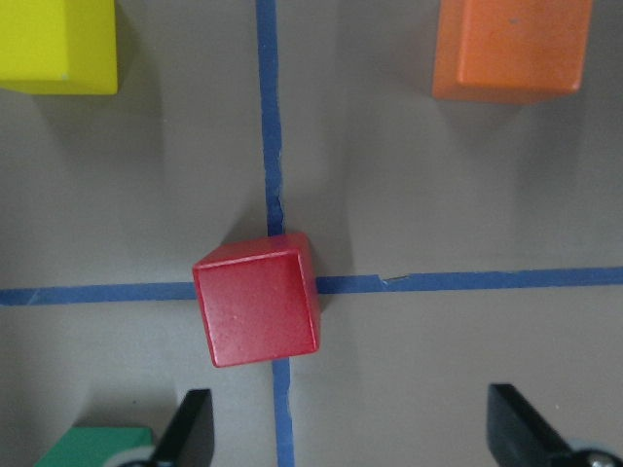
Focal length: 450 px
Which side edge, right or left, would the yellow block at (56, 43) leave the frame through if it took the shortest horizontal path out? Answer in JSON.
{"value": "left"}

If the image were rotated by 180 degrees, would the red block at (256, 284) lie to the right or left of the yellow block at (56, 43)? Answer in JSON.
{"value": "left"}

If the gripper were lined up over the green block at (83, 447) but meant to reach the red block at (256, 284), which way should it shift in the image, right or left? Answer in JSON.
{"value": "right"}

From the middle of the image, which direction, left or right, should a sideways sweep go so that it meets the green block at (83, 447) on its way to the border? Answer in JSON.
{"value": "left"}

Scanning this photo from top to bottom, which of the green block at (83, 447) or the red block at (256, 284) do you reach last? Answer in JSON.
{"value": "the green block"}

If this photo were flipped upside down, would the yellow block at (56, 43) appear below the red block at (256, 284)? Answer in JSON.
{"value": "yes"}

